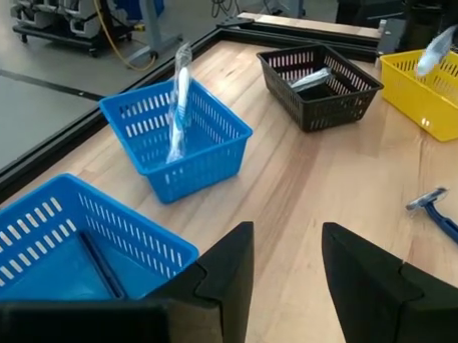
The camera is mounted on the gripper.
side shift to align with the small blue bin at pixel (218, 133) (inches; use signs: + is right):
-2
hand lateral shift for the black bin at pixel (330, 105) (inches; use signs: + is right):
3
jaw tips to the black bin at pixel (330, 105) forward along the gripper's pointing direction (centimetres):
30
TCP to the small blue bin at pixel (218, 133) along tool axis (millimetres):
267
